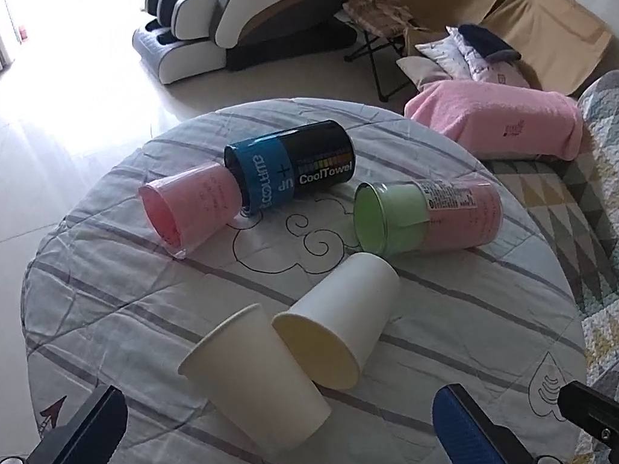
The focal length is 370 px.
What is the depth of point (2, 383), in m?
0.887
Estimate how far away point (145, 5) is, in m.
1.417
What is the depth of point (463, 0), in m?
1.195
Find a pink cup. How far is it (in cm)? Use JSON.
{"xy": [186, 206], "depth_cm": 27.4}
